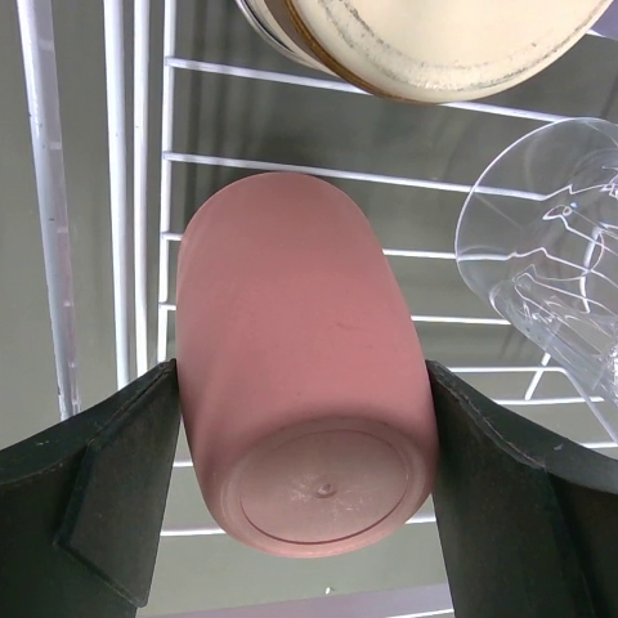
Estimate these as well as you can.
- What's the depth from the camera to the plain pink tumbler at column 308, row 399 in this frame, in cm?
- Estimated at 10.1 centimetres.
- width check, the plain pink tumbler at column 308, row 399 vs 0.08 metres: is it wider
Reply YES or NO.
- NO
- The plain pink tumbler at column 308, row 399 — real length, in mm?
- That's around 111 millimetres.
